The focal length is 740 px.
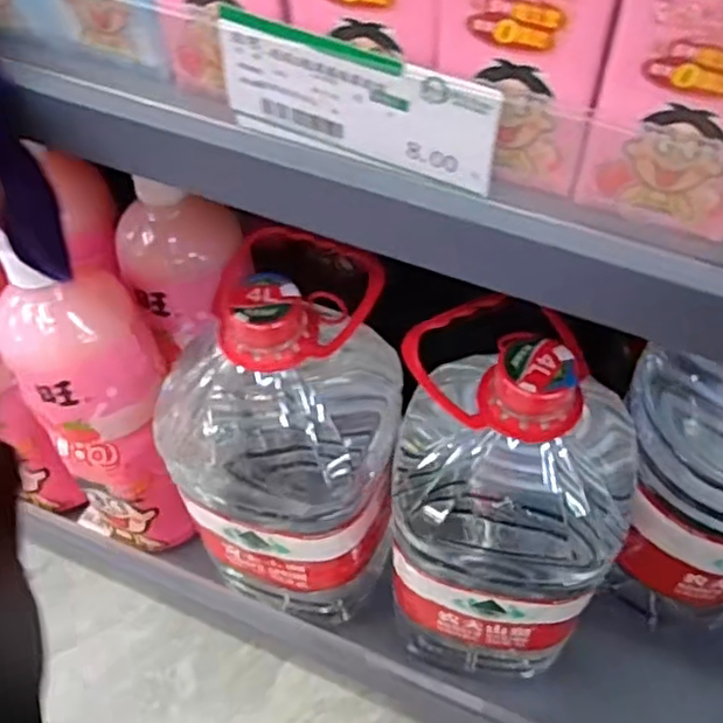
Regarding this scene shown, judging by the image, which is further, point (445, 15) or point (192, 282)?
point (192, 282)

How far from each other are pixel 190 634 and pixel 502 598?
1.308 ft

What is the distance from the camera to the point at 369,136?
0.844 ft

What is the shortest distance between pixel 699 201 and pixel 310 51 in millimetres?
129

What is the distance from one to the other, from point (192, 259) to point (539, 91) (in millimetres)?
316

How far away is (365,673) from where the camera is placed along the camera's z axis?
0.58 metres

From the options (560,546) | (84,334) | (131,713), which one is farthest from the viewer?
(131,713)

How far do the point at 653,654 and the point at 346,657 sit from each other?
0.817 ft

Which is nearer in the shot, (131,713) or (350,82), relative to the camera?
(350,82)

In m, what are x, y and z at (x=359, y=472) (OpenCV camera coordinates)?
(-0.001, 0.070, 0.448)

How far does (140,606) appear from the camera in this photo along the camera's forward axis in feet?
2.42

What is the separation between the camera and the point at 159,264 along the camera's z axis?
49.5cm

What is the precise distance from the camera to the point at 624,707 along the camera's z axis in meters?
0.55

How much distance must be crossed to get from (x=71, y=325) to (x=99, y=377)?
0.114 ft

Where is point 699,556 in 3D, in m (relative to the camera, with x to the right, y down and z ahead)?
(0.217, 0.127, 0.458)

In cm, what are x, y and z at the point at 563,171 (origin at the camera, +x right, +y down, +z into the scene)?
(6.5, -5.9, 24.4)

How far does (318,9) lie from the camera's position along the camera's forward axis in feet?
0.80

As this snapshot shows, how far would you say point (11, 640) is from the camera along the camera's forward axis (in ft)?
0.80

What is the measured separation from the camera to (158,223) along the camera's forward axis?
49.0 centimetres

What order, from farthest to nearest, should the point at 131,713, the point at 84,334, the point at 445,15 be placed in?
the point at 131,713
the point at 84,334
the point at 445,15

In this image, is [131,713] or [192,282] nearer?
[192,282]

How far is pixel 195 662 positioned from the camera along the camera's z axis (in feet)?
2.29

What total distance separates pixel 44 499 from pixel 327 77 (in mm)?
504
